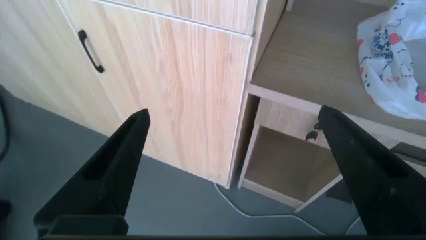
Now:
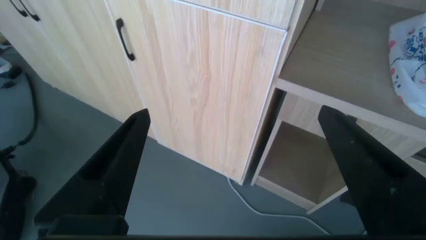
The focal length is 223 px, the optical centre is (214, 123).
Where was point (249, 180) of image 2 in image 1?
[235, 183]
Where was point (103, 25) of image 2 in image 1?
[66, 37]
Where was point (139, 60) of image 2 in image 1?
[108, 72]
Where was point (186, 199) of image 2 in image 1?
[173, 209]
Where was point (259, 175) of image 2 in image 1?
[245, 178]
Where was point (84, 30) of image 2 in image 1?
[47, 43]
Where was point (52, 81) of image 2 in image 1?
[23, 96]
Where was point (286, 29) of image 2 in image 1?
[251, 35]
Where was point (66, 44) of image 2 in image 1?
[30, 58]
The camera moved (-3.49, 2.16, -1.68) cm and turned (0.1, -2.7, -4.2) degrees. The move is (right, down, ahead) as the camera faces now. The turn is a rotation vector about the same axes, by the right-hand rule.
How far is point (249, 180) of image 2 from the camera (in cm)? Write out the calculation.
Same point in image 1: (235, 183)
Lens distortion: small
With the camera's turn undone = (235, 183) rotated by (-0.1, 2.7, 4.2) degrees = (241, 185)
Parallax in x = 241 - 249 = -8 px, too small to triangulate
Estimated depth ≈ 105.6 cm
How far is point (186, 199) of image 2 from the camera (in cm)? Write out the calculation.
Same point in image 1: (173, 209)
Lens distortion: small
With the camera's turn undone = (173, 209) rotated by (-0.1, 2.7, 4.2) degrees = (178, 206)
Parallax in x = 178 - 186 = -8 px, too small to triangulate
Estimated depth ≈ 100.4 cm
